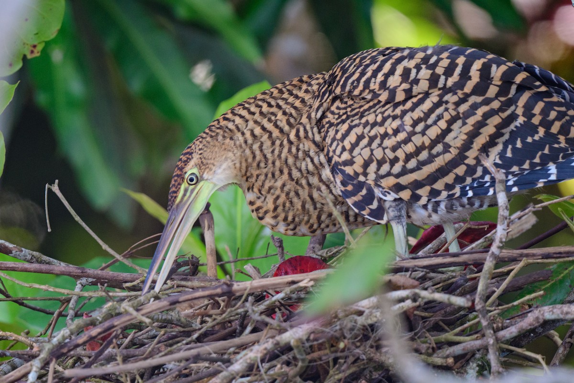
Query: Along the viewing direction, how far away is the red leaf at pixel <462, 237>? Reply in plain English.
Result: The range from the camera to the red leaf at pixel <462, 237> is 74.0 centimetres.
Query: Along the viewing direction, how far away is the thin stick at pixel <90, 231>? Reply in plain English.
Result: The range from the camera to the thin stick at pixel <90, 231> is 65.7 centimetres.
